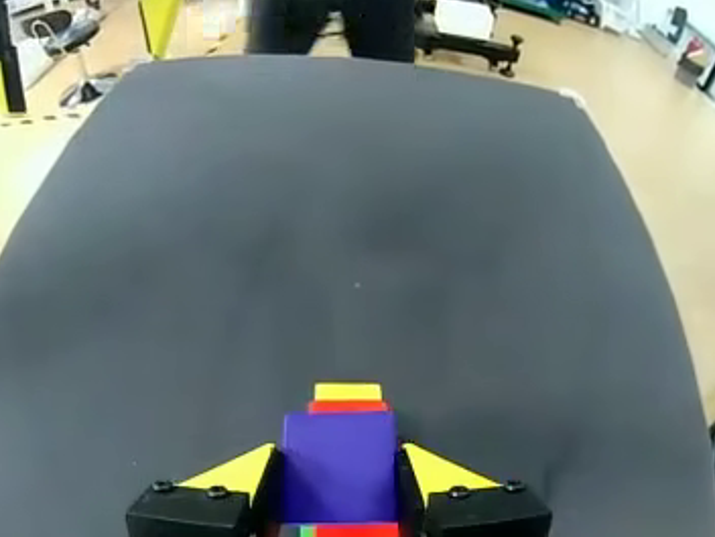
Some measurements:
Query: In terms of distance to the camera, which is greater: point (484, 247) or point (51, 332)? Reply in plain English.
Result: Of point (484, 247) and point (51, 332), the one with the larger depth is point (484, 247).
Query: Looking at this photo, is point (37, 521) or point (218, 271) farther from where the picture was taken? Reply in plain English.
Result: Of point (37, 521) and point (218, 271), the one farther from the camera is point (218, 271).
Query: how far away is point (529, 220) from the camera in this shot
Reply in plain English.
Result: The camera is separated from point (529, 220) by 38.6cm.
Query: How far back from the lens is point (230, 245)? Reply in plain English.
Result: From the lens, point (230, 245) is about 34.4cm away.
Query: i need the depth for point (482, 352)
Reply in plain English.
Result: Seen from the camera, point (482, 352) lies at a depth of 30.2cm.
